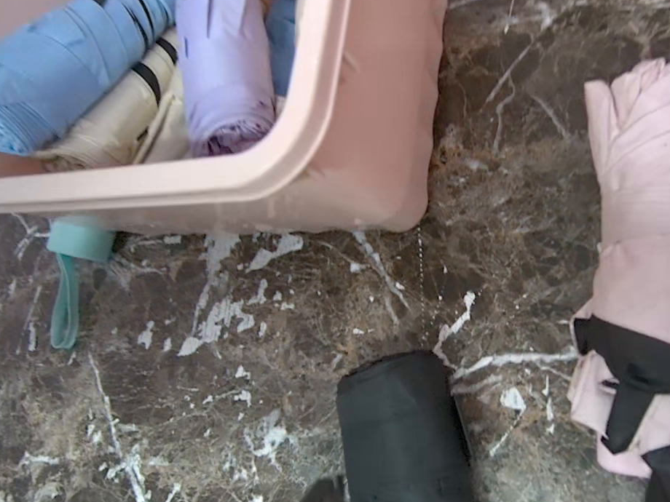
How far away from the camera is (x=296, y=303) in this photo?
0.35 m

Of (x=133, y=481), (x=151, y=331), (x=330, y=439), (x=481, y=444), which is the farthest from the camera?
(x=151, y=331)

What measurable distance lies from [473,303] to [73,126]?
0.27 metres

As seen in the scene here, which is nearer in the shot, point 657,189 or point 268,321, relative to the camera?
point 657,189

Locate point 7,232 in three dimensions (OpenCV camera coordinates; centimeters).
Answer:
(-29.8, -1.9, 56.8)

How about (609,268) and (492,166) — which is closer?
(609,268)

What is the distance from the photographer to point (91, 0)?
367mm

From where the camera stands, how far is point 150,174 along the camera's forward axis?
0.694 ft

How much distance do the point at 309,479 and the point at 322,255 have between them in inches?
5.08

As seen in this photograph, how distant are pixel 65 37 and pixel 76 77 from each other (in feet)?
0.08

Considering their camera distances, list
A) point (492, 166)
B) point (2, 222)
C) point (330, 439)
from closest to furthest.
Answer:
1. point (492, 166)
2. point (330, 439)
3. point (2, 222)

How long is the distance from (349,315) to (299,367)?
46 millimetres

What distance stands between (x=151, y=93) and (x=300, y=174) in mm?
230

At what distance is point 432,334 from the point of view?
286 millimetres

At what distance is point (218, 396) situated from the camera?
14.51 inches

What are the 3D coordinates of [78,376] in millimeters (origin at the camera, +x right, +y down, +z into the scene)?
(-191, 91, 456)

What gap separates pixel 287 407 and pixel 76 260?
26.1 cm

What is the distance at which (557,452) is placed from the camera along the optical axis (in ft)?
0.76

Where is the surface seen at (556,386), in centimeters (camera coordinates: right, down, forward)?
(11.5, 6.7, 23.8)

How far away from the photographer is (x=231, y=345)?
37.2cm

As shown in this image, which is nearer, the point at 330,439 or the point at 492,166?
the point at 492,166

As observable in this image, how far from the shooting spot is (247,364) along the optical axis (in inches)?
14.18

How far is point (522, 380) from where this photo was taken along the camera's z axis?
249mm
